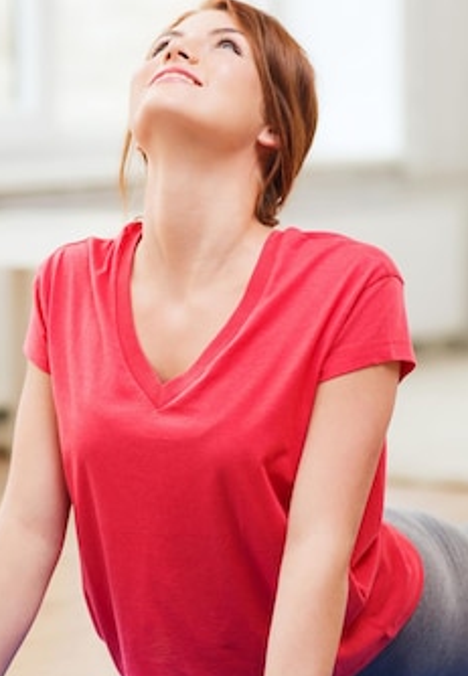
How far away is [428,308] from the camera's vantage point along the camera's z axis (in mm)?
6275

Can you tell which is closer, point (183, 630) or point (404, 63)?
point (183, 630)

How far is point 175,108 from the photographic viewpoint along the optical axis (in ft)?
6.85

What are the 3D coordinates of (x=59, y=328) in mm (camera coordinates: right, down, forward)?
(-182, -10, 2228)

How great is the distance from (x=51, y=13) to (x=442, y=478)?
183cm

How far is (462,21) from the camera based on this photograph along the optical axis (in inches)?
257

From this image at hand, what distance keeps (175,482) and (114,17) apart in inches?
147

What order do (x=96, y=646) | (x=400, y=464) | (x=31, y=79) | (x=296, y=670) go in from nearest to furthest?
(x=296, y=670), (x=96, y=646), (x=400, y=464), (x=31, y=79)

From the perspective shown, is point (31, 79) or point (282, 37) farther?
point (31, 79)

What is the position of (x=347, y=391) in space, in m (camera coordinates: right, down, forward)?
(0.11, 0.05, 2.07)

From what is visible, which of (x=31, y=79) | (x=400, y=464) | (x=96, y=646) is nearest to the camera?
(x=96, y=646)

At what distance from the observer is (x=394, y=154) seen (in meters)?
6.37

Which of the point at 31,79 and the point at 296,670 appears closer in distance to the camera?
the point at 296,670

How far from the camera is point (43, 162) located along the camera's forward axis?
534 centimetres

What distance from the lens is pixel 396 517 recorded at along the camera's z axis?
7.95 ft

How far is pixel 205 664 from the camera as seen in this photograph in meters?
2.16

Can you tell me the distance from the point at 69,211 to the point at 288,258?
3.08m

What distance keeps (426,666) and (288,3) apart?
4.22 metres

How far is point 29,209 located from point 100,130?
1.96 feet

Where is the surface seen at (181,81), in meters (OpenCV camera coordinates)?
(-0.05, -0.25, 2.11)

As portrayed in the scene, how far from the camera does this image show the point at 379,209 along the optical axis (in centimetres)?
610

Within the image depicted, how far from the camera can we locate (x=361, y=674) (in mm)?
2314

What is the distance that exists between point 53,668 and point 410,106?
12.5 ft
